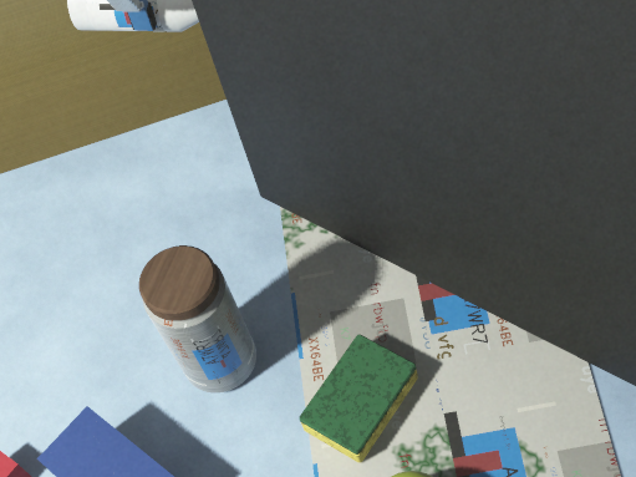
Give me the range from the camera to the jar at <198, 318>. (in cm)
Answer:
About 77.9 centimetres
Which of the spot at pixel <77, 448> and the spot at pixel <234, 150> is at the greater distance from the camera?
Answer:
The spot at pixel <234, 150>
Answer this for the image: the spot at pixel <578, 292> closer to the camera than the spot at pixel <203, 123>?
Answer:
Yes
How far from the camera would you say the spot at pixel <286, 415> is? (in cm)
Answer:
About 86.2 centimetres
